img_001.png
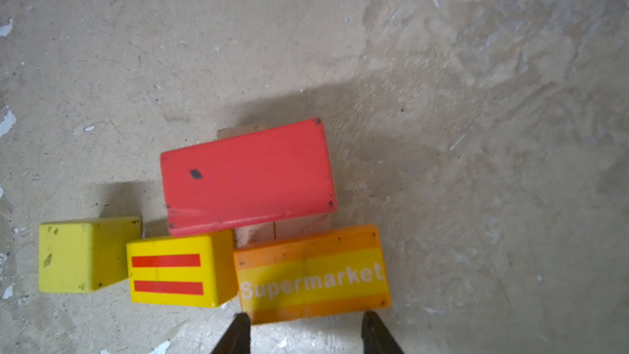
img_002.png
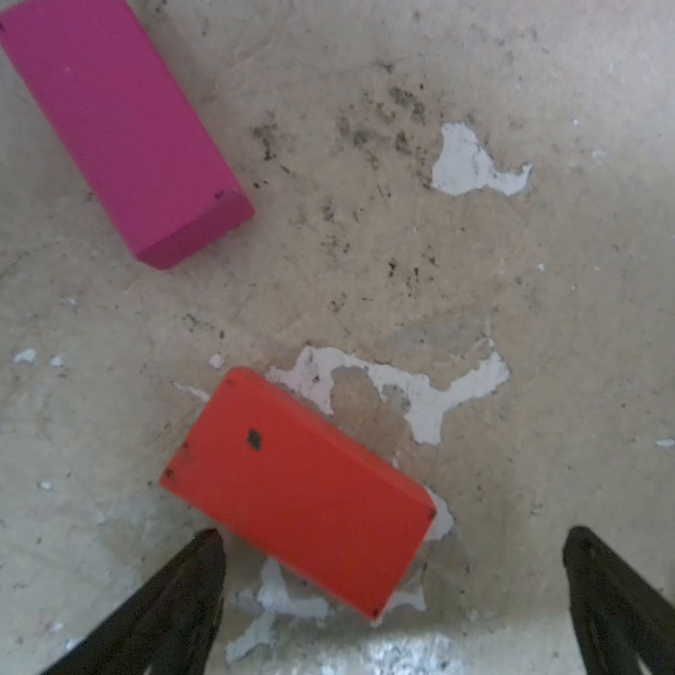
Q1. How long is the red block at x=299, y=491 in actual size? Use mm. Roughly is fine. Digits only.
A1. 59

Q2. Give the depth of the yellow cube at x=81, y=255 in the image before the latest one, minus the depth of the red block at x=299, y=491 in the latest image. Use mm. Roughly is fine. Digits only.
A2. 26

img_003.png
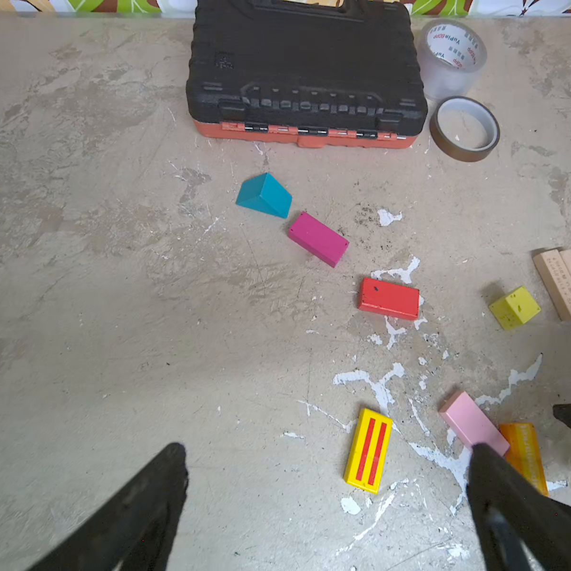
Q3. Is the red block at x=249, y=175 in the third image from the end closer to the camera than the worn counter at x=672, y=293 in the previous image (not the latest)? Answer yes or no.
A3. Yes

